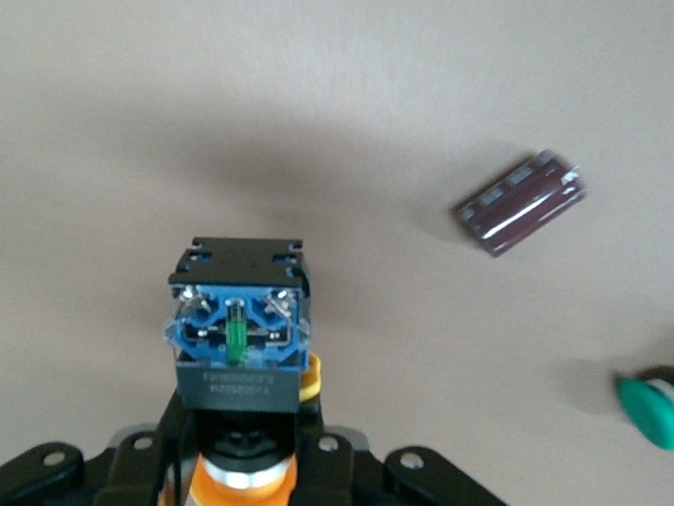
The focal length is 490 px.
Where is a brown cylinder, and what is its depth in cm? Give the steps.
Location: (520, 200)
Endpoints: (502, 173), (539, 227)
Apparent size = sqrt((539 - 502)^2 + (227 - 173)^2) = 65 px
Actual size: about 3.2 cm
Depth = focal length * actual size / apparent size = 490 * 3.2 / 65 = 24.1 cm
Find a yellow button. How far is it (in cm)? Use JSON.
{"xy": [240, 353], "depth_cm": 12.7}
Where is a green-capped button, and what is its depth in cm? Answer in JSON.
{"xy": [652, 411], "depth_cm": 25.6}
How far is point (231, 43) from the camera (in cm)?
24.2
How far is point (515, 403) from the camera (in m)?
0.29
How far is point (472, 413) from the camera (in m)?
0.29
